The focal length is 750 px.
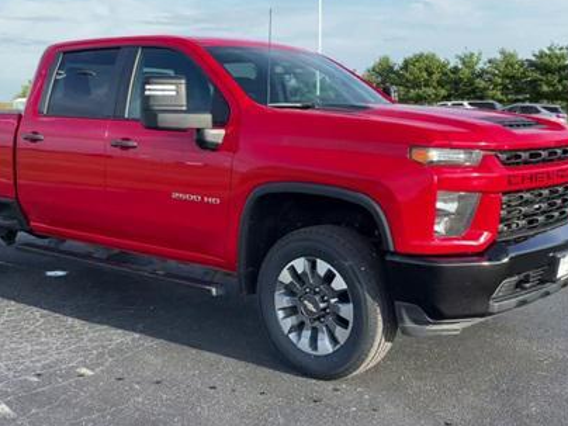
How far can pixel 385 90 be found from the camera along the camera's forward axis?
612 centimetres

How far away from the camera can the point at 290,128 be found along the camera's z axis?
13.4 ft

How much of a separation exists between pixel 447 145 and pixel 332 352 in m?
1.27

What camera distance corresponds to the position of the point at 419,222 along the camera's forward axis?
3.69 meters

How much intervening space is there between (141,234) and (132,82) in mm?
1022

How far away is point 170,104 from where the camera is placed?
4177 mm

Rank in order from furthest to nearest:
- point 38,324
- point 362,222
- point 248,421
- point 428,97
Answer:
point 428,97
point 38,324
point 362,222
point 248,421

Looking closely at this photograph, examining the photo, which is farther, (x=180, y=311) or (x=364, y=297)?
(x=180, y=311)

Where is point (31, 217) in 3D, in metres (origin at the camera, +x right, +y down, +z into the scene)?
(-1.92, 0.03, 5.61)

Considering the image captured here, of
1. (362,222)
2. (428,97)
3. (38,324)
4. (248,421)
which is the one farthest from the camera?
(428,97)

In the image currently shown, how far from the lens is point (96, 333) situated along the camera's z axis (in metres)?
4.87

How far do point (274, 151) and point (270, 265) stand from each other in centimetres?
64

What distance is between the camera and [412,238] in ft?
12.2

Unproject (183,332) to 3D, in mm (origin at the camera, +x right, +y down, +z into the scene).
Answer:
(-664, 790, 4934)

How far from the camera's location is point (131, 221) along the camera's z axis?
16.0ft

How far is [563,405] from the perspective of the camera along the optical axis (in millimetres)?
3853

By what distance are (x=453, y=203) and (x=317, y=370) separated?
118 centimetres

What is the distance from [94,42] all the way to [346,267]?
2.67 metres

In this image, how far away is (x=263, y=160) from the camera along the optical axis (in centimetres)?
413

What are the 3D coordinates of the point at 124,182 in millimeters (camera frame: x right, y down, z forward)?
(-1035, -201, 4820)

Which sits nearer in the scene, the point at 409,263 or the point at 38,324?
the point at 409,263

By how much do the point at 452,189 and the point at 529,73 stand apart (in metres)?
54.2
